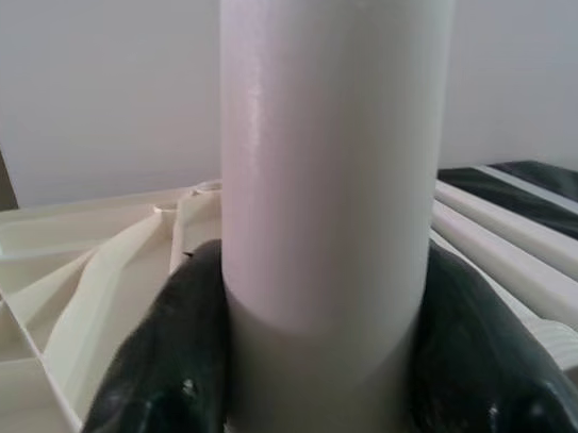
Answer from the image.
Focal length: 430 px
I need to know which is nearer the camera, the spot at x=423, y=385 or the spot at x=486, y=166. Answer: The spot at x=423, y=385
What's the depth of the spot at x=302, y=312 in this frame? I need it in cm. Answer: 6.2 cm
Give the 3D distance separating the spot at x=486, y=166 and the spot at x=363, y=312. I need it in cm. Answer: 64.0 cm
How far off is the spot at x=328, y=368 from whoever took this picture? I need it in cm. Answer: 6.4 cm
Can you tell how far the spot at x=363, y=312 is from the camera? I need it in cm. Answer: 6.2 cm
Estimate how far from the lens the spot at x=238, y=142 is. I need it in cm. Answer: 6.3 cm
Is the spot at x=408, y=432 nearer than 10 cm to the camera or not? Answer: Yes
